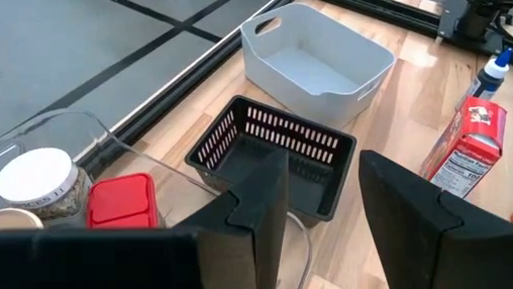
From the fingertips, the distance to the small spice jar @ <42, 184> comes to 22 cm.
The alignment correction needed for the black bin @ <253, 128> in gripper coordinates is 6 cm to the left and 11 cm down.
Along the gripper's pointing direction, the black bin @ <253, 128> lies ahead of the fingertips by 28 cm.
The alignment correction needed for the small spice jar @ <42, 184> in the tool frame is 19 cm to the left and 7 cm down.
